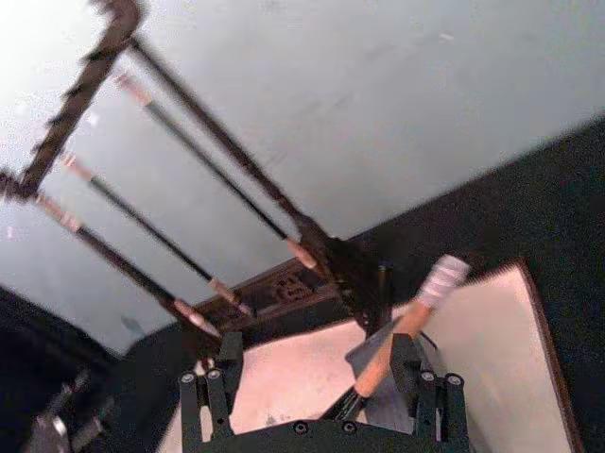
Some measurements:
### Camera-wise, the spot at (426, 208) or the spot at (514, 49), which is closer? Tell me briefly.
Pretty sure it's the spot at (514, 49).

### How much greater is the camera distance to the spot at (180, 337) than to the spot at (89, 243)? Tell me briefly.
34 centimetres farther.

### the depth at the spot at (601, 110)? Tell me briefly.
Close to 36 centimetres.

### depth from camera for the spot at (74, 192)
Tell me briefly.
Somewhere near 64 centimetres.

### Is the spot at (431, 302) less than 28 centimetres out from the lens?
yes

